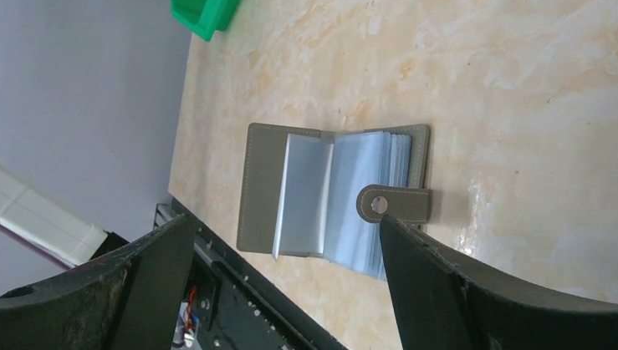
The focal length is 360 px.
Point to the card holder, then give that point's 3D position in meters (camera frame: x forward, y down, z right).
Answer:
(309, 185), at (0.287, 0.009, 0.000)

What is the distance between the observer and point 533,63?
0.18 m

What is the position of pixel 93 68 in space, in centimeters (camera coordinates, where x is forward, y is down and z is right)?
(68.5, -20.9, -42.2)

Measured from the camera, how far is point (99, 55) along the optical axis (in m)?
0.69

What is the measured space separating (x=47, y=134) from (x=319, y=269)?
63.5cm

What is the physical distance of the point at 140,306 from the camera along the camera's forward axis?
9.5cm

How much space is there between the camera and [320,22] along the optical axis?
34.3cm

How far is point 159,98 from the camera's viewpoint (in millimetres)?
760

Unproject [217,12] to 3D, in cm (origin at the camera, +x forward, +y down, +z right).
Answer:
(51.2, -23.3, -13.1)

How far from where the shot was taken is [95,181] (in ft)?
2.36

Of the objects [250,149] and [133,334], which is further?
[250,149]

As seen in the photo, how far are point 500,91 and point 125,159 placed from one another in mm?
734

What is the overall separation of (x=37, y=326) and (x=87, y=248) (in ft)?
1.53

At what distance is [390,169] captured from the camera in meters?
0.23

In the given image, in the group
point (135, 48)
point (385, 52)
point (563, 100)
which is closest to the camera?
point (563, 100)

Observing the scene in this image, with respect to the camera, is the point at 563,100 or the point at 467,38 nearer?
the point at 563,100

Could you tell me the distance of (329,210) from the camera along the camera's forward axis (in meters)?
0.28

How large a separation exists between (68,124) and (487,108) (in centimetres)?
74.0
